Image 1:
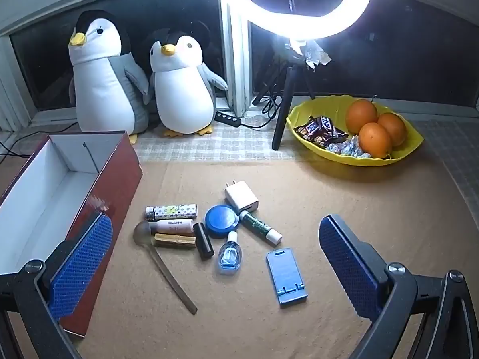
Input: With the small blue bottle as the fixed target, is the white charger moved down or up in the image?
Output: down
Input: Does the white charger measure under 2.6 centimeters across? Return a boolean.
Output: false
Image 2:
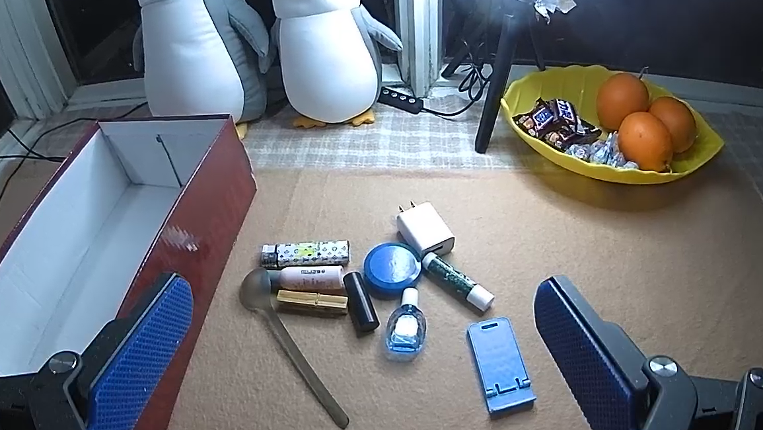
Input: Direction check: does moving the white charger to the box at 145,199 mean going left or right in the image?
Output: left
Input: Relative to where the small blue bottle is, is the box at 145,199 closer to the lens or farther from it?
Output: farther
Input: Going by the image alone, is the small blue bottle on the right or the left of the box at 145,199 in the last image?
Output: right
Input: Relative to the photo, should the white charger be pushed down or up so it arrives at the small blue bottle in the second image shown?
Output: down
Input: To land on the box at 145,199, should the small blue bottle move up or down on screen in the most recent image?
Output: up
